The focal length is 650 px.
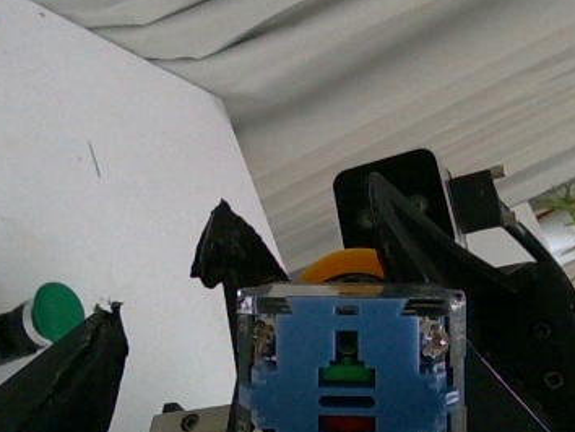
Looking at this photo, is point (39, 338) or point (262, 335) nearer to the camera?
point (262, 335)

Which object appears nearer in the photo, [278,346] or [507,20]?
[278,346]

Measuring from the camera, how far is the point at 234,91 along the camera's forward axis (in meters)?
0.903

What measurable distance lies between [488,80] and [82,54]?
656 millimetres

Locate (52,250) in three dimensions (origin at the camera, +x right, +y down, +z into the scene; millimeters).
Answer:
(-179, 26, 505)

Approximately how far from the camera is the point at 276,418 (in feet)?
0.297

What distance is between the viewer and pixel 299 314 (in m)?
0.090

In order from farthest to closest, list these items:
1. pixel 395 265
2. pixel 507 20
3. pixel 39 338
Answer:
pixel 507 20 > pixel 39 338 > pixel 395 265

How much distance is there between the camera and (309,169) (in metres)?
1.115

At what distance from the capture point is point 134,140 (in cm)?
68.6

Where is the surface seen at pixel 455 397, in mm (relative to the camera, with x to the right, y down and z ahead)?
(23, 25, 89)

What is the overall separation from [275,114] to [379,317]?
935mm

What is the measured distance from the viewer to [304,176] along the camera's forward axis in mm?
1132

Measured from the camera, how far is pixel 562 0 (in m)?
0.879

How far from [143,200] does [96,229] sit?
9.7cm

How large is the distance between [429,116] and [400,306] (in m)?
1.047

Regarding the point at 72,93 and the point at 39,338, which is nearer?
the point at 39,338

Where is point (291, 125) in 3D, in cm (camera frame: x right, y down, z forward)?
(0.7, -14.1, 101.0)

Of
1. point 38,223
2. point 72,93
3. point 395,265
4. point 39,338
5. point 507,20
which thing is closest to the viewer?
point 395,265

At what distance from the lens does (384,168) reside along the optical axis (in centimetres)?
24.1

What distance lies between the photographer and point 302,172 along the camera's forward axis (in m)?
1.120

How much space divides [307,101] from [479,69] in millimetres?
274

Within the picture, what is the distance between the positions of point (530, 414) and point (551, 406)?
1.3cm
